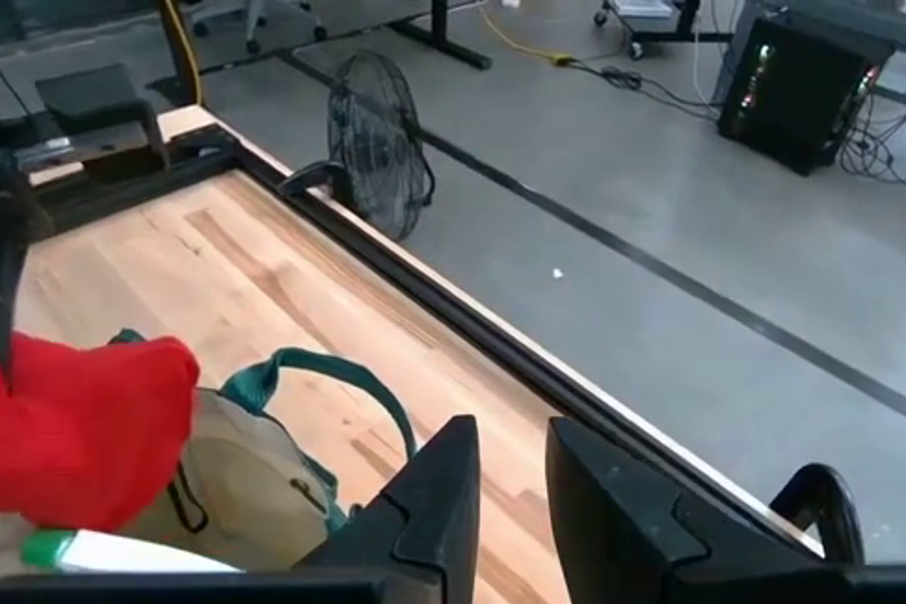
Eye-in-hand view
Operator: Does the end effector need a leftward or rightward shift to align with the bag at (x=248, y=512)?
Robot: left
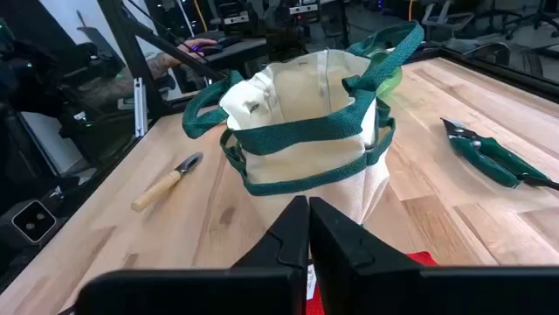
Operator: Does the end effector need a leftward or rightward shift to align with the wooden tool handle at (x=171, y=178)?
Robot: left
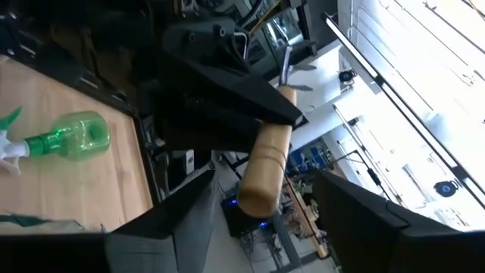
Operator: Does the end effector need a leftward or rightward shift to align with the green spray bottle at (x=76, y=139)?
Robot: left
